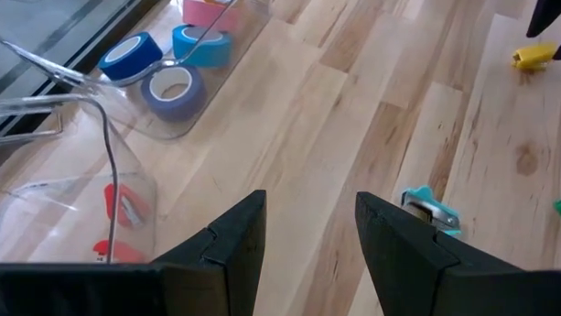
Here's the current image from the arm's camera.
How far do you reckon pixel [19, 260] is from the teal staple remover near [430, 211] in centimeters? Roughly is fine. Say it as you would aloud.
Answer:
Thirty-six centimetres
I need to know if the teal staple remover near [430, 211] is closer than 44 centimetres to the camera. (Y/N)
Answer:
Y
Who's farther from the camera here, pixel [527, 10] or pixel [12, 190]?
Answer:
Pixel [527, 10]
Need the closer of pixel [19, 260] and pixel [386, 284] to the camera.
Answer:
Pixel [386, 284]
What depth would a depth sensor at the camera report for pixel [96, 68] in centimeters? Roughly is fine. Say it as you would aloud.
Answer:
Thirty-five centimetres
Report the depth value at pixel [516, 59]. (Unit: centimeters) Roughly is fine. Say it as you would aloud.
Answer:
Thirty-three centimetres
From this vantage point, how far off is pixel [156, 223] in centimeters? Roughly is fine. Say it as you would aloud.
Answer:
Twenty-seven centimetres
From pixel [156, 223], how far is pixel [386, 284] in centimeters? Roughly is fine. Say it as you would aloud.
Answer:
Twenty-four centimetres
